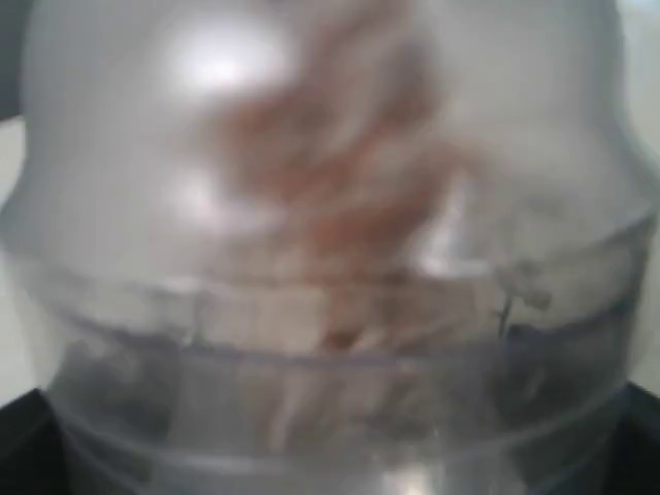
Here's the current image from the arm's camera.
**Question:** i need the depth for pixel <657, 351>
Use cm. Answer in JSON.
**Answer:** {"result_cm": 35.4}

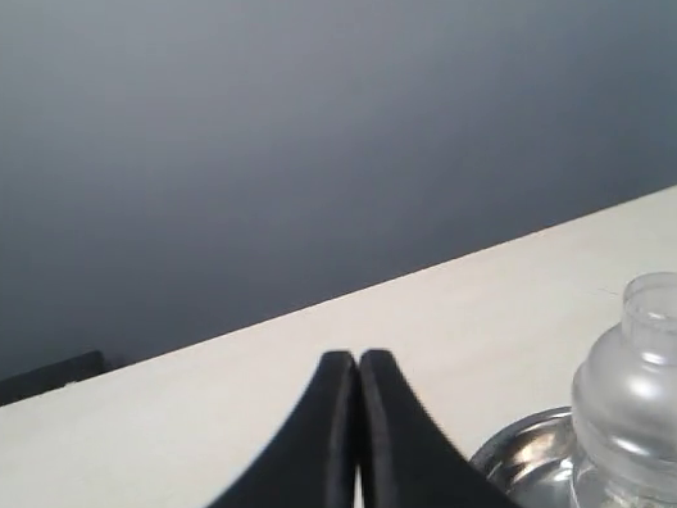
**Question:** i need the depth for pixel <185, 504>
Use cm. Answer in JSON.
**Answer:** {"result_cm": 51.3}

